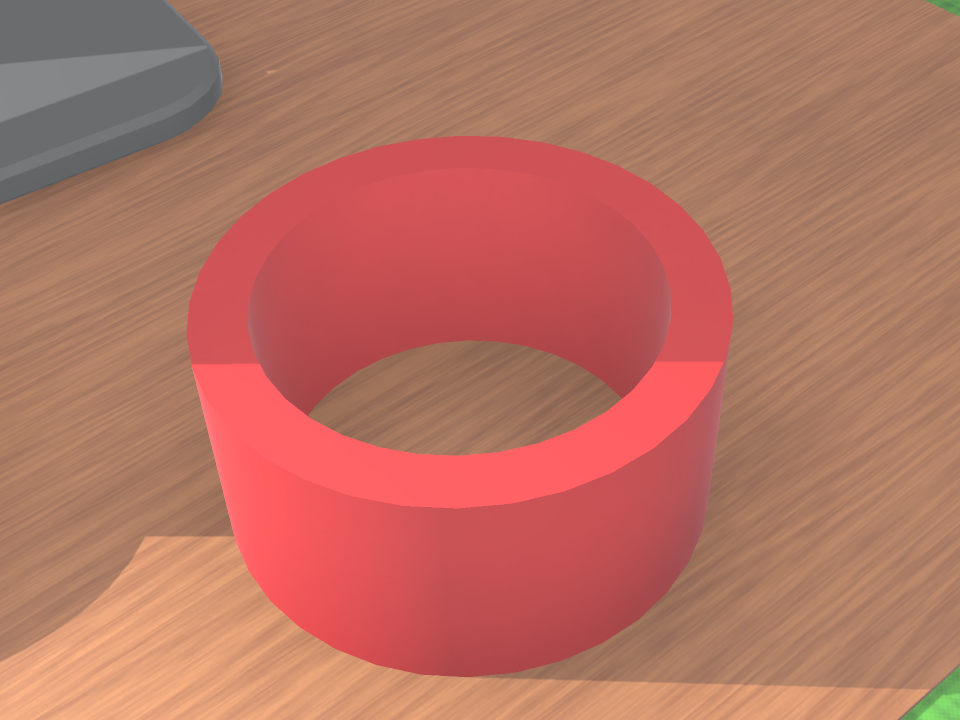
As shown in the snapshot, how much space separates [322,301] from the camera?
0.929 ft

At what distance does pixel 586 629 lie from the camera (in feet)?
0.810

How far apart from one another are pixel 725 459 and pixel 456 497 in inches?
3.39

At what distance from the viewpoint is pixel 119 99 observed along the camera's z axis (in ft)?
1.193

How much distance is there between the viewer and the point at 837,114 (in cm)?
36.7

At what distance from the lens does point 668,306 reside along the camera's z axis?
252 millimetres

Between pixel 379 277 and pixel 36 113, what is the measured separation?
12.6cm

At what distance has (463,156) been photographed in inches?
10.97

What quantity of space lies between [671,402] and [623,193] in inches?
2.20

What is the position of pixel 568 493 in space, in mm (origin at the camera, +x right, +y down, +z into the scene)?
(14, 21, 217)

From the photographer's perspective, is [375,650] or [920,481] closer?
[375,650]

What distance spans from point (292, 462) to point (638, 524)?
0.195 ft

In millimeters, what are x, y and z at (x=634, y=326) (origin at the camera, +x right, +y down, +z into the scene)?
(31, -7, 277)

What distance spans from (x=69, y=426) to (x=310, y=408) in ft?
0.169

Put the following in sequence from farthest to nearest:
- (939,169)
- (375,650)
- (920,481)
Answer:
1. (939,169)
2. (920,481)
3. (375,650)

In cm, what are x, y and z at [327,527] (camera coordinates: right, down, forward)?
(-2.5, 2.7, 22.6)

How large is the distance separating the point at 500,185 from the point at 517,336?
0.042 meters

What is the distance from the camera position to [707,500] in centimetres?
26.9

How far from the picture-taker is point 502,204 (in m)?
0.281

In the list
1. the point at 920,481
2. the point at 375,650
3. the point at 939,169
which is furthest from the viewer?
the point at 939,169

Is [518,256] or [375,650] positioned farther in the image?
[518,256]

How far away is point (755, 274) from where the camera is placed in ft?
1.059

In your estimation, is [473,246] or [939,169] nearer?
[473,246]
